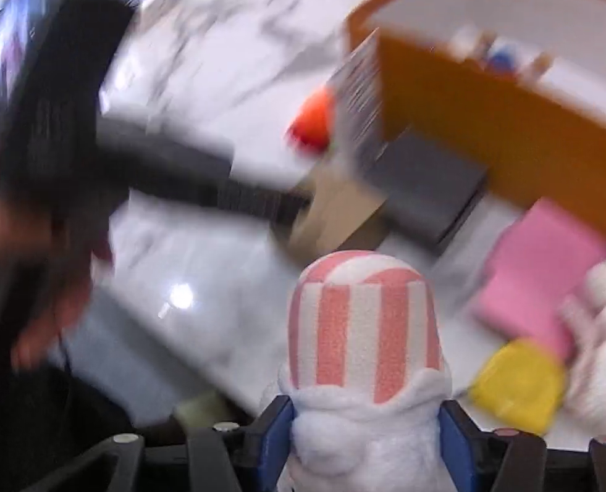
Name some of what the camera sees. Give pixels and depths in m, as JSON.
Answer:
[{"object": "orange box", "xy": [561, 144], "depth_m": 0.248}, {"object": "striped plush toy", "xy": [367, 341], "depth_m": 0.116}]

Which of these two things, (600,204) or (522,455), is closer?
(522,455)

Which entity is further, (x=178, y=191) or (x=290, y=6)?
(x=290, y=6)

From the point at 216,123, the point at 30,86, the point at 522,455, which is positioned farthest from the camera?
the point at 216,123

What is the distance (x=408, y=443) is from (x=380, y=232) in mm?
216

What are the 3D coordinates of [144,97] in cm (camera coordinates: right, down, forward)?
(-17.8, -16.6, 47.6)

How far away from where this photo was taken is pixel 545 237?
28.5 cm

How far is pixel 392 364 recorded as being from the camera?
0.377ft

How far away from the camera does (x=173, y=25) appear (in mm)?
560

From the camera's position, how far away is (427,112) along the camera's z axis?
0.311 metres

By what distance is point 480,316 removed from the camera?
0.276 meters

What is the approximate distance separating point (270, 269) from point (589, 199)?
0.743 ft

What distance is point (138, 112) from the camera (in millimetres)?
464

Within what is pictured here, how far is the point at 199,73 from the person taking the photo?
48.1 centimetres

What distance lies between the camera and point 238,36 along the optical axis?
51.0cm

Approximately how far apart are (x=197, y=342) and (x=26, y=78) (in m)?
0.214

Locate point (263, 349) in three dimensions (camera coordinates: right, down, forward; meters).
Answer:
(-0.027, 0.067, 0.301)

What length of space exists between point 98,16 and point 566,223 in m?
0.305
